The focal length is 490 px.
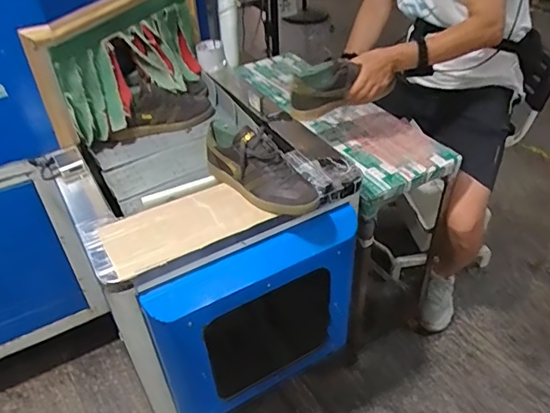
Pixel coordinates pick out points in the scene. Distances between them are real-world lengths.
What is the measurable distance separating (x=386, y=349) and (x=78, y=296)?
1043 mm

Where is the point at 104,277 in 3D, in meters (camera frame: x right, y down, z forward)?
(-0.310, 0.131, 0.898)

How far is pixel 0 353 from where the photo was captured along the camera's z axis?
4.831 ft

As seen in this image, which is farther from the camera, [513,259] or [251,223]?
[513,259]

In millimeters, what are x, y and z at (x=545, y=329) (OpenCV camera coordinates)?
(977, 444, 1717)

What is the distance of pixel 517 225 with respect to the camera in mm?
2224

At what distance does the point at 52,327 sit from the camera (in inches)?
61.05

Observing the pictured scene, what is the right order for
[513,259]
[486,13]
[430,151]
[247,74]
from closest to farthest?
[486,13] < [430,151] < [247,74] < [513,259]

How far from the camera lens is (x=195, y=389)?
1130 millimetres

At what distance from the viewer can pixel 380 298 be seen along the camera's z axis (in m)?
1.922

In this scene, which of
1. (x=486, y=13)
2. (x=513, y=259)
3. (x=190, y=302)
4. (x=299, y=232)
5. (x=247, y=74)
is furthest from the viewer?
(x=513, y=259)

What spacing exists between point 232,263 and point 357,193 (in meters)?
0.340

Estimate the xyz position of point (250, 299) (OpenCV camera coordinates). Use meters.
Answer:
(-0.053, 0.198, 1.029)

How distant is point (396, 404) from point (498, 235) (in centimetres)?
100.0

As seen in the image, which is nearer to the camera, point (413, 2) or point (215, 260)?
point (215, 260)

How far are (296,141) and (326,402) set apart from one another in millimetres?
859

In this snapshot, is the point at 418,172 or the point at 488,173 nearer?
the point at 418,172

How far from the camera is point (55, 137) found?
4.261ft

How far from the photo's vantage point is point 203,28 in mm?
1641

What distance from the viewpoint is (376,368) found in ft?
5.359

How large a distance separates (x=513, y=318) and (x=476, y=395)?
394 millimetres

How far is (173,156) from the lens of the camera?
1.330m

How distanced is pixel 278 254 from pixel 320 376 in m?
0.756
